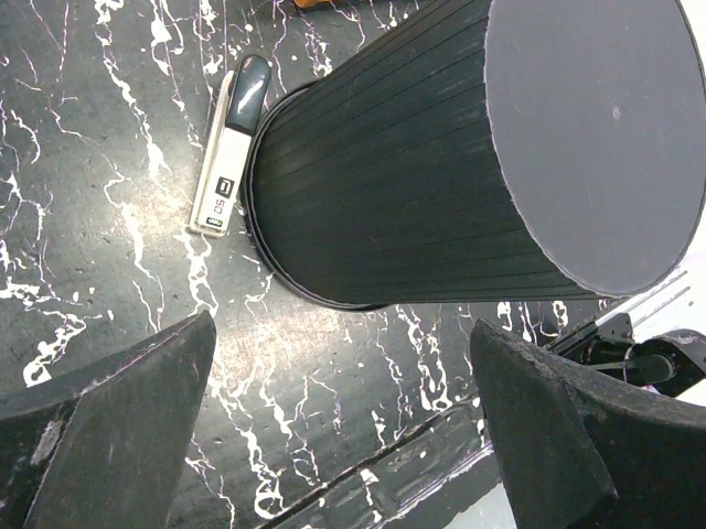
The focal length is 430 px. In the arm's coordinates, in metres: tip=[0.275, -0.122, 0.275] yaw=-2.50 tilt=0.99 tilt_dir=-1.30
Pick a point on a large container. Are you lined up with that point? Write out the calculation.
Large container: pixel (505, 149)
Where the gripper would land, going straight down: (197, 294)
Offset right in the picture ≈ 0.069 m
Offset up in the picture ≈ 0.068 m
Picture right, in the arm's axes = (cos(yaw), sin(yaw)) = (cos(-2.50), sin(-2.50)) = (-0.801, -0.598)
Picture up, in the arm's axes = (-sin(yaw), cos(yaw)) = (0.598, -0.801)
Move = offset right · picture right + offset up · picture up = 0.069 · (-0.801, -0.598) + 0.068 · (0.598, -0.801) = (-0.015, -0.096) m
New position = tip + move = (0.275, -0.122) + (-0.015, -0.096) = (0.260, -0.218) m
Length of the move = √((-0.015)² + (-0.096)²) = 0.097 m
Lined up (within 0.02 m)? 0.097 ≥ 0.02, so no
